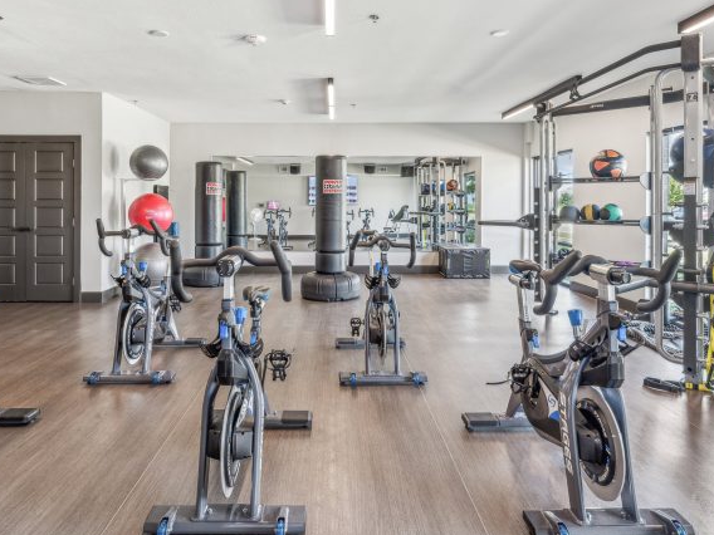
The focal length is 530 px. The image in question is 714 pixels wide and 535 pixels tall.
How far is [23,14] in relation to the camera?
3.98 meters

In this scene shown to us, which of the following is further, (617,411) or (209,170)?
(209,170)

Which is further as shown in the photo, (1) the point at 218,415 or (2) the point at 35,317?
(2) the point at 35,317

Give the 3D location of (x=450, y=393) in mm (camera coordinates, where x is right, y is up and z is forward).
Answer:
(657, -893, 3822)

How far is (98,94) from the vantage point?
681 centimetres

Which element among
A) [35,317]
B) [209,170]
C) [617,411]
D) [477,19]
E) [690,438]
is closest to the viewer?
[617,411]

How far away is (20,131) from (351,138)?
17.8 ft

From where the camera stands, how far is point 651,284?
238cm

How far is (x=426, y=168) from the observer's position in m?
12.0

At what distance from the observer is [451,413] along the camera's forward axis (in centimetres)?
346

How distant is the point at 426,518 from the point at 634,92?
666 cm

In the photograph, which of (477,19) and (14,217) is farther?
(14,217)

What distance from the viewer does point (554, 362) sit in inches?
101

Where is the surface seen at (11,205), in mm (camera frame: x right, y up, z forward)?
(-4638, 839, 6774)

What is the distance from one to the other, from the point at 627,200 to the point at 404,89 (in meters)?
3.28

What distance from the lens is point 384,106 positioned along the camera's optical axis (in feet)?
26.6

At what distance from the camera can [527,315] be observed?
10.0ft

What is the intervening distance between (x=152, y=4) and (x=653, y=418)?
179 inches

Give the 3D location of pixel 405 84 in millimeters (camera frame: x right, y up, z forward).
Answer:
(606, 2343, 6669)

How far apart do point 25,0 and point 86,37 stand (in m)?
0.84

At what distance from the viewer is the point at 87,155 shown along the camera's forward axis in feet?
22.4

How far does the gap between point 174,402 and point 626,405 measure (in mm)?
3111

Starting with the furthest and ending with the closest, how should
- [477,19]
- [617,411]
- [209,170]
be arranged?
1. [209,170]
2. [477,19]
3. [617,411]
